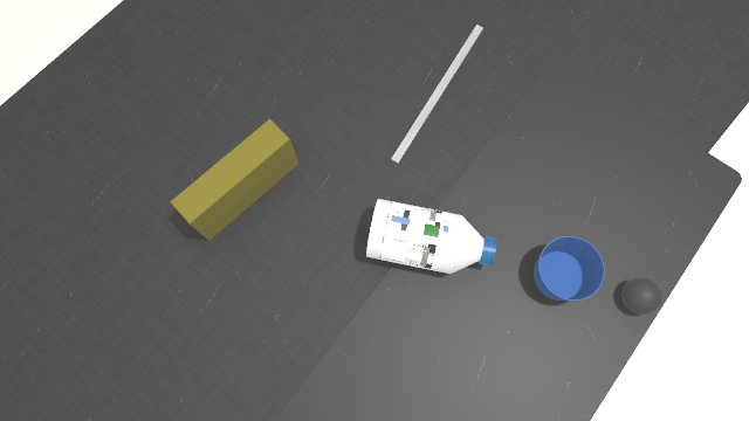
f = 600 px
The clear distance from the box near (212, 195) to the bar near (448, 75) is 11.0 centimetres.
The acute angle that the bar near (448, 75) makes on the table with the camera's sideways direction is 59 degrees.
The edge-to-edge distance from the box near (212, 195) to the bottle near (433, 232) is 11.0 centimetres.
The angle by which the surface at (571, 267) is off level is 1 degree.
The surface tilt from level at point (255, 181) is 90 degrees.
